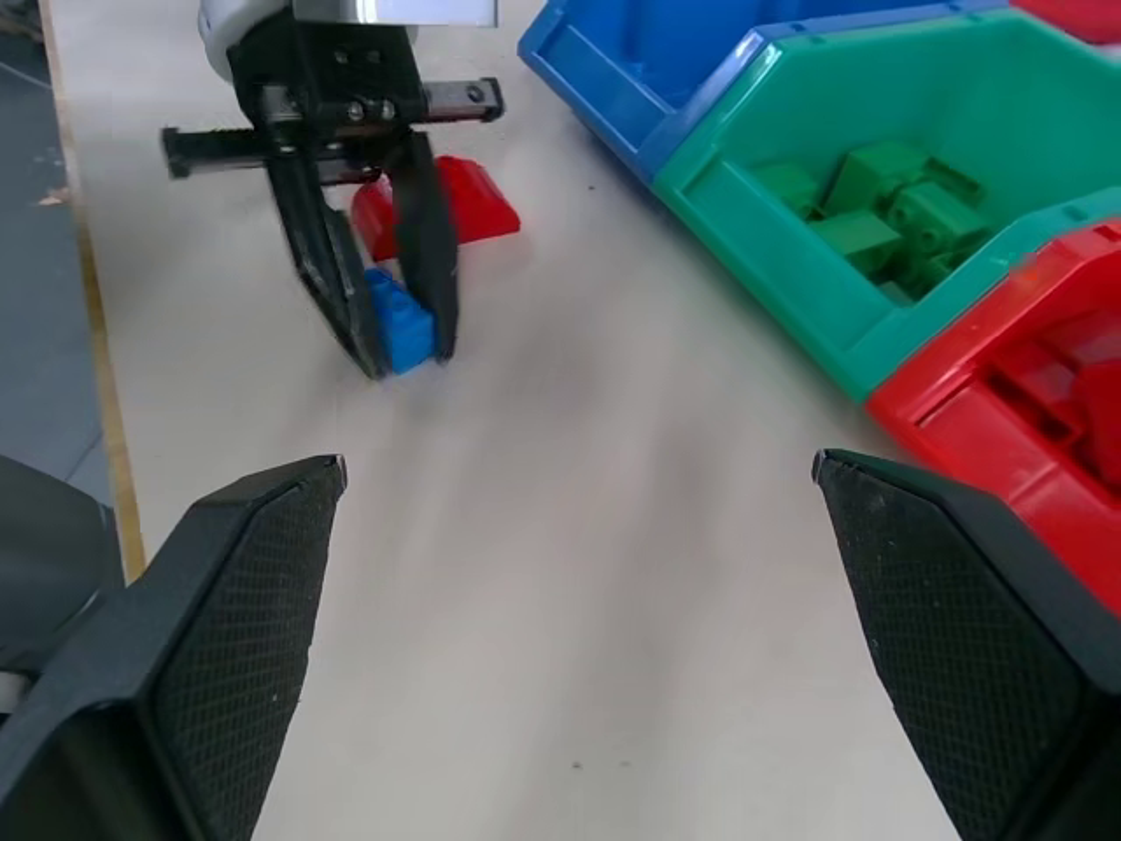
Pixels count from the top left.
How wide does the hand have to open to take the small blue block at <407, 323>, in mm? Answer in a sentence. The real width of the small blue block at <407, 323> is roughly 15 mm.
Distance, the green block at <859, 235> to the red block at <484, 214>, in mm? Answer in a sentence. The red block at <484, 214> lies at a distance from the green block at <859, 235> of about 139 mm.
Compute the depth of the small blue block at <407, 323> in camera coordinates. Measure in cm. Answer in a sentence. Measured from the camera, the small blue block at <407, 323> is 21.8 cm away.
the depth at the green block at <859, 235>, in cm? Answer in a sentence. Looking through the camera, the green block at <859, 235> is about 24.9 cm away.
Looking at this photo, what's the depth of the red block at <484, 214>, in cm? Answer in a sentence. In this image, the depth of the red block at <484, 214> is roughly 27.0 cm.
